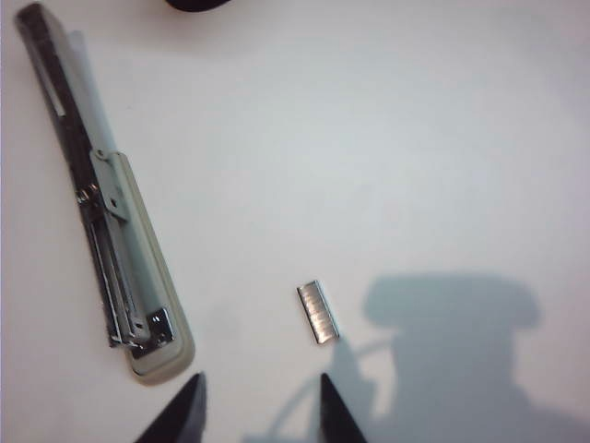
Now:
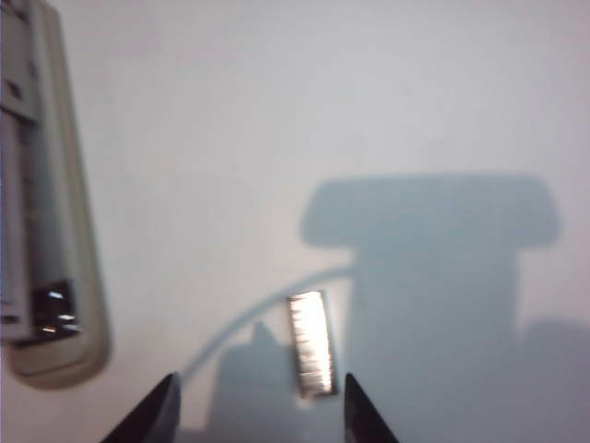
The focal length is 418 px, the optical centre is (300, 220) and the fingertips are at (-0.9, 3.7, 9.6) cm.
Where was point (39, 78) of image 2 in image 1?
[124, 196]
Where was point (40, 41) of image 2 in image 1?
[120, 175]
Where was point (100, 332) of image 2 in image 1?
[187, 335]
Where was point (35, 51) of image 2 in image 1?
[119, 181]
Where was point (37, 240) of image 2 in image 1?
[141, 287]
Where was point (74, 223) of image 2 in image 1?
[160, 275]
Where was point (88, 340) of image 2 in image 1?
[181, 340]
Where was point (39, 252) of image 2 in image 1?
[142, 295]
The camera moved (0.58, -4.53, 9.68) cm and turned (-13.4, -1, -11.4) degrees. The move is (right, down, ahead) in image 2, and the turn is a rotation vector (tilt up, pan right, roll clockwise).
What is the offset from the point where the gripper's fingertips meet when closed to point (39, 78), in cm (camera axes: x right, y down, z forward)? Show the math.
Match in image 1: (124, 196)
Lens distortion: small
With the camera's turn undone = (124, 196) rotated by (13.4, 1, 11.4) degrees = (142, 60)
Disparity in x = 142 − 39 = 103 px
Pixels from centre = 142 − 300 = -158 px
Depth = (focal length × move right − pixels from centre × move ahead) ÷ disparity = (418 × 0.58 − (-158) × 9.68) ÷ 103 = (242.44 − (-1529.44)) ÷ 103 = 1771.88 ÷ 103 = 17.2 cm
Right of the camera = (x − centre x) × depth ÷ focal length = (39 − 300) × 17.2 ÷ 418 = -10.7 cm
Down from the camera = (y − centre y) × depth ÷ focal length = (78 − 220) × 17.2 ÷ 418 = -5.8 cm
From the fingertips = (right, down, depth) − fingertips = (-10.7, -5.8, 17.2) − (-0.9, 3.7, 9.6) = (-9.8, -9.5, 7.6) cm
Between the fingers? no
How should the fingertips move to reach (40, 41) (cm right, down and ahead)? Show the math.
Match in image 1: (120, 175)
Lens distortion: small
With the camera's turn undone = (120, 175) rotated by (13.4, 1, 11.4) degrees = (140, 36)
Disparity in x = 140 − 40 = 100 px
Pixels from centre = 140 − 300 = -160 px
Depth = (focal length × move right − pixels from centre × move ahead) ÷ disparity = (418 × 0.58 − (-160) × 9.68) ÷ 100 = (242.44 − (-1548.8)) ÷ 100 = 1791.24 ÷ 100 = 17.9 cm
Right of the camera = (x − centre x) × depth ÷ focal length = (40 − 300) × 17.9 ÷ 418 = -11.1 cm
Down from the camera = (y − centre y) × depth ÷ focal length = (41 − 220) × 17.9 ÷ 418 = -7.7 cm
From the fingertips = (right, down, depth) − fingertips = (-11.1, -7.7, 17.9) − (-0.9, 3.7, 9.6) = (-10.2, -11.4, 8.3) cm
Between the fingers? no
